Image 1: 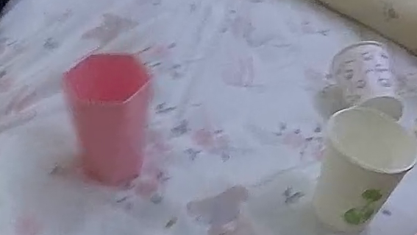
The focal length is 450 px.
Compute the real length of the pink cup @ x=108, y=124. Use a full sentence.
The estimate for the length of the pink cup @ x=108, y=124 is 0.108 meters.

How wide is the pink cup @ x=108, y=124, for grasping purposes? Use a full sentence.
The real width of the pink cup @ x=108, y=124 is roughly 0.057 meters.

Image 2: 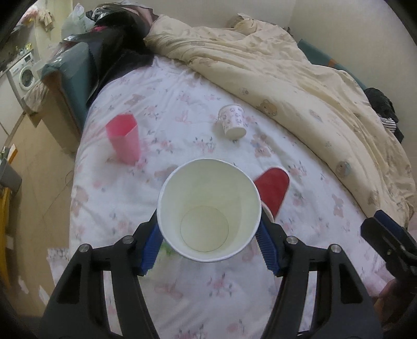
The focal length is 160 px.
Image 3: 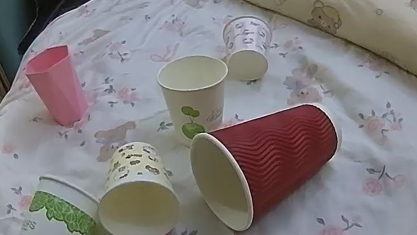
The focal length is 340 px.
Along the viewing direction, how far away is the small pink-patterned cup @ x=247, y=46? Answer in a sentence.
The distance between the camera and the small pink-patterned cup @ x=247, y=46 comes out to 0.416 meters.

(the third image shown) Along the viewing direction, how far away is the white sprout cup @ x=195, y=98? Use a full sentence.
Seen from the camera, the white sprout cup @ x=195, y=98 lies at a depth of 0.320 meters.

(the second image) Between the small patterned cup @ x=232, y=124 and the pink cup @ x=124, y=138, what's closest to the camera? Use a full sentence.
Of the two, the small patterned cup @ x=232, y=124 and the pink cup @ x=124, y=138, the one nearest the camera is the pink cup.

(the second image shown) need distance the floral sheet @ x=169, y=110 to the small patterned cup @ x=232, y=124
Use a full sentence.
Taking depth into account, the floral sheet @ x=169, y=110 and the small patterned cup @ x=232, y=124 are 0.182 meters apart.

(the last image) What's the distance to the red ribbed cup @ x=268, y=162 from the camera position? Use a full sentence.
The distance from the camera to the red ribbed cup @ x=268, y=162 is 0.262 meters.

